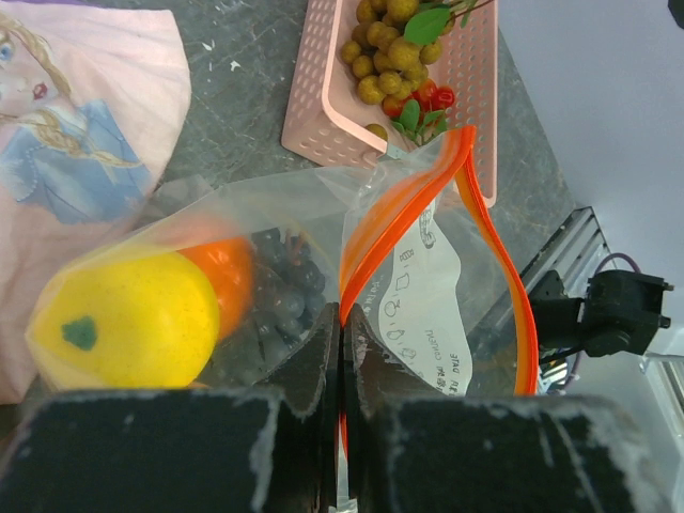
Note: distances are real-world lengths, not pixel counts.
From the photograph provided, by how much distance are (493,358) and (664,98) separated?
0.462 meters

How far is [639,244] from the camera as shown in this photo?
2.334 ft

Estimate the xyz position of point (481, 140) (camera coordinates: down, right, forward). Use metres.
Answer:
(-0.123, 0.142, 0.444)

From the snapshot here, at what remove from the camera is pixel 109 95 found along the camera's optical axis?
257mm

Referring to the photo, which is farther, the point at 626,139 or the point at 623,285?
the point at 626,139

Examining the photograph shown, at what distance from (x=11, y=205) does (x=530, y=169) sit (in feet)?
2.082

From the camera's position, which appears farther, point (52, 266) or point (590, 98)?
point (590, 98)

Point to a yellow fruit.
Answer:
(118, 321)

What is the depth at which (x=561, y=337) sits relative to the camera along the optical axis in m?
0.494

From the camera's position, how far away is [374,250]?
12.3 cm

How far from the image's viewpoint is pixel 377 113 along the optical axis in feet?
1.467

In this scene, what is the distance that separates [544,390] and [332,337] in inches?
20.98

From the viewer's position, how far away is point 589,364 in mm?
636

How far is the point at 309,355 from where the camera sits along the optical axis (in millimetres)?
96

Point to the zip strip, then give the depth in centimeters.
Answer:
(369, 241), 12.6 centimeters

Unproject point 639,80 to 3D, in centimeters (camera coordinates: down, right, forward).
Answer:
(-25.6, 42.6, 60.3)

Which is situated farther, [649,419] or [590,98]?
[649,419]

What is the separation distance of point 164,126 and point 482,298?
0.385m

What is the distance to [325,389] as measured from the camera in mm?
78
